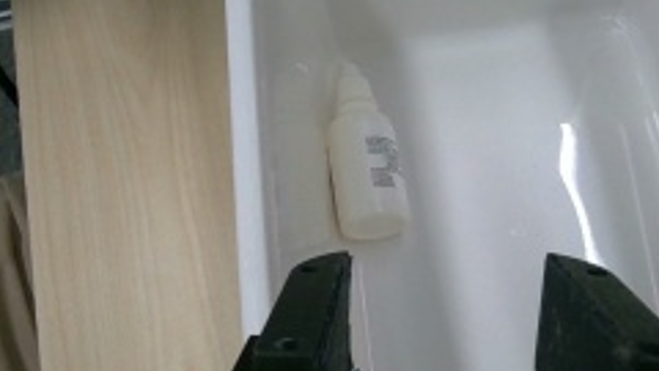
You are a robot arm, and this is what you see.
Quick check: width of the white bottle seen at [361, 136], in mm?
30 mm.
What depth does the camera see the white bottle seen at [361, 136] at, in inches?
10.5 in.
